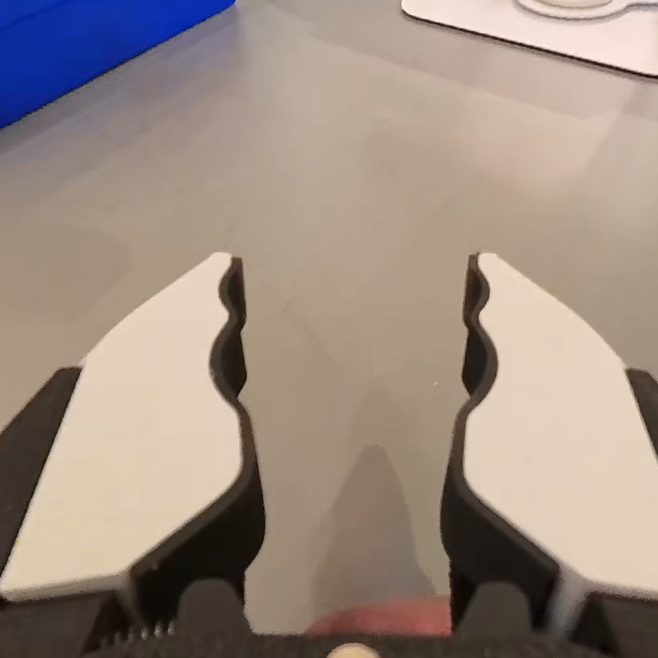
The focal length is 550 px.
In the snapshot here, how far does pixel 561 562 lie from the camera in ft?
0.207

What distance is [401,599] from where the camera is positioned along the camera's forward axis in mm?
164

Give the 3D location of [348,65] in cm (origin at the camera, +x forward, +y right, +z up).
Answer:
(37.4, 1.5, 18.4)

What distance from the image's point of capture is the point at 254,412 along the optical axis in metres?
0.208

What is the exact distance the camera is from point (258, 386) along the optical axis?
0.216 metres

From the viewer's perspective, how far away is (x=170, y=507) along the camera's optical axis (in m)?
0.071

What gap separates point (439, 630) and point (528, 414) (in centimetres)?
10.5

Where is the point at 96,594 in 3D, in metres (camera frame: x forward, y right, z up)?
(0.064, -0.025, -0.029)

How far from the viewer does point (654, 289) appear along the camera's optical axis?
225mm

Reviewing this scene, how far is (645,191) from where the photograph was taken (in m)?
0.264

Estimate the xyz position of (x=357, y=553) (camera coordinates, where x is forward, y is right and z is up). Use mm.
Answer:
(174, 10, -68)

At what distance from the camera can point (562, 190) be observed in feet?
0.888

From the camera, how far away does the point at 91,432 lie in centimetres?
8.2

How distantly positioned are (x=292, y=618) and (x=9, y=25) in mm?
354
